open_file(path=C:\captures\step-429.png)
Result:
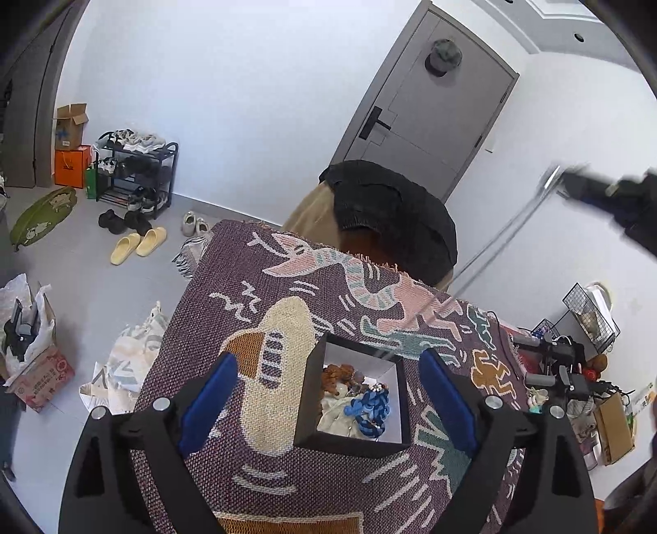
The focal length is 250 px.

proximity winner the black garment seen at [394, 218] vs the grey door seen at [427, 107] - the black garment
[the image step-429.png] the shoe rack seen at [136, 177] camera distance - 1.20 meters
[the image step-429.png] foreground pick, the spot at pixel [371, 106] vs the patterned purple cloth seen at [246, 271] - the patterned purple cloth seen at [246, 271]
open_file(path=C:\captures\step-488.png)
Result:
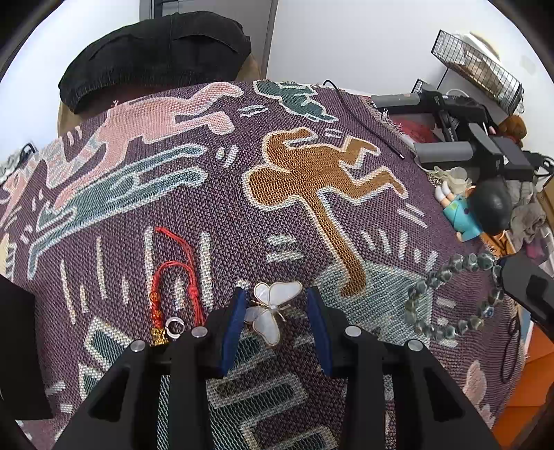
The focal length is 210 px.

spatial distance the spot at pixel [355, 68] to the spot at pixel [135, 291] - 1.04 meters
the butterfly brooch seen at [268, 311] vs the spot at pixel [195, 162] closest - the butterfly brooch seen at [268, 311]
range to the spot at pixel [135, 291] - 0.12 meters
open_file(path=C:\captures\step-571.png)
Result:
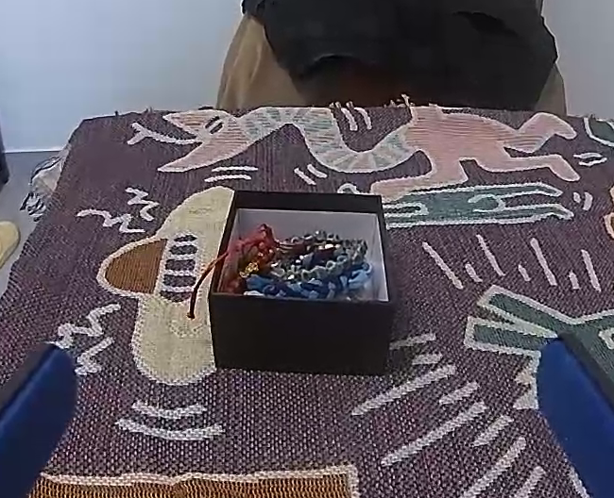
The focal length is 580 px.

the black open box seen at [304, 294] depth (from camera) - 0.35 meters
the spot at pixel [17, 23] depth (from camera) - 1.63 meters
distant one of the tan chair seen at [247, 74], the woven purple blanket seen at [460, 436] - the tan chair
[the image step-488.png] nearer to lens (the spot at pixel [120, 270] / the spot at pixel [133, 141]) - the spot at pixel [120, 270]
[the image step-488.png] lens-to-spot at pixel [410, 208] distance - 0.19 meters
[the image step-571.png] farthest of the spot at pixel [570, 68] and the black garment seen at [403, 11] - the spot at pixel [570, 68]
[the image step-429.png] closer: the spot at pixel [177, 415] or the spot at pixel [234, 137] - the spot at pixel [177, 415]
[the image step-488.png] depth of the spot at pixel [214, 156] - 0.19 meters
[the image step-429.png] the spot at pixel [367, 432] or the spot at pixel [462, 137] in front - the spot at pixel [367, 432]
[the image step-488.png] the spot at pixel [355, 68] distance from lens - 0.66 meters
